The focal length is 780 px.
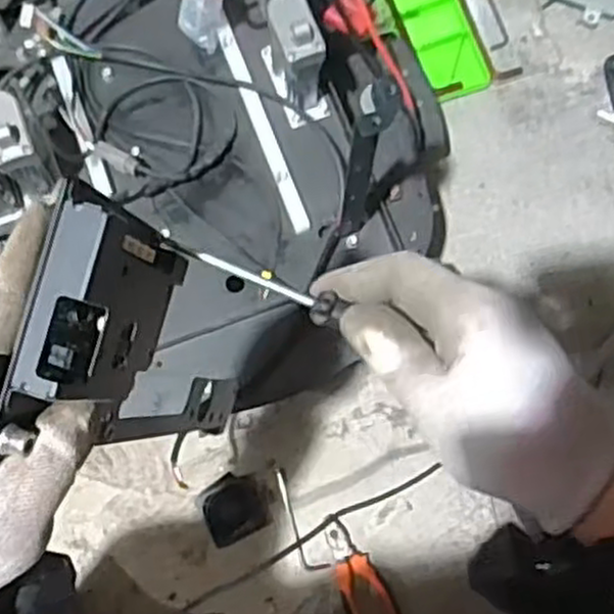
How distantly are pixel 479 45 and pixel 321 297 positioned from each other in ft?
2.636

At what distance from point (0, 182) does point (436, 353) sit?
59.0 cm

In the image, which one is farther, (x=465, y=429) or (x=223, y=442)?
(x=223, y=442)

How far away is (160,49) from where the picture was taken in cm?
87.3

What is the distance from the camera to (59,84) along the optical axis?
84.7 centimetres

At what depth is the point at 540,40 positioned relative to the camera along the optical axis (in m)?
1.053

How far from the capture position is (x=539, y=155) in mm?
1018

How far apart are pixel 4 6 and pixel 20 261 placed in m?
0.728

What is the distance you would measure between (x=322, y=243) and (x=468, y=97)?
1.185 feet

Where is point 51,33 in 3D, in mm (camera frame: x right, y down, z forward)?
(-273, -287, 842)

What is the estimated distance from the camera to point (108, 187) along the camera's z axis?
32.57 inches

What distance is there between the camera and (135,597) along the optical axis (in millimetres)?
859

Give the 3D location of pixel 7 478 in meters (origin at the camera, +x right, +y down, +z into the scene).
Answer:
(-0.106, 0.061, 0.267)

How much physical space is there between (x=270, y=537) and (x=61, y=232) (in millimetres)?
695

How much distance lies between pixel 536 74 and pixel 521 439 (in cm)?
83.5

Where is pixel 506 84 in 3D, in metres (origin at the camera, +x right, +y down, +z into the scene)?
(0.256, -0.283, 1.048)

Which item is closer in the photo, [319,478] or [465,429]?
[465,429]

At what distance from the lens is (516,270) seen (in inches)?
38.34

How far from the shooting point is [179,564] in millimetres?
871

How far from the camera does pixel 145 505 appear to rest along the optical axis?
0.895 metres
